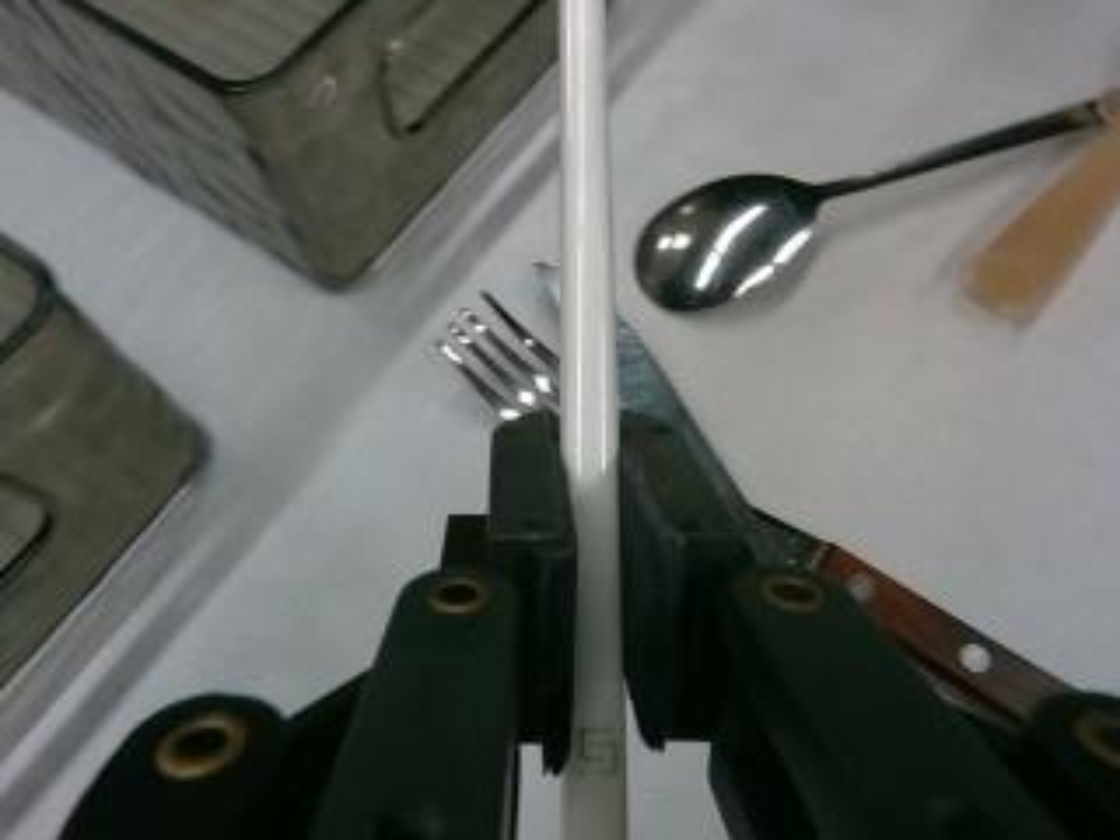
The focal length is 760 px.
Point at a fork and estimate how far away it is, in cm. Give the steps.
Position in the image: (516, 383)
Edges: (477, 388), (529, 336)
Size in pixels = √((529 - 477)² + (388 - 336)²) = 74 px
True size ≈ 2.1 cm
Distance = focal length · true size / size in pixels = 760 · 2.1 / 74 = 21.6 cm
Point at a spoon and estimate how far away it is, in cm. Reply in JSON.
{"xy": [722, 239], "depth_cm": 21.0}
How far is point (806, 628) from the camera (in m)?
0.07
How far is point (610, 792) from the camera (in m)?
0.09
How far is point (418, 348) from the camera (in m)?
0.21
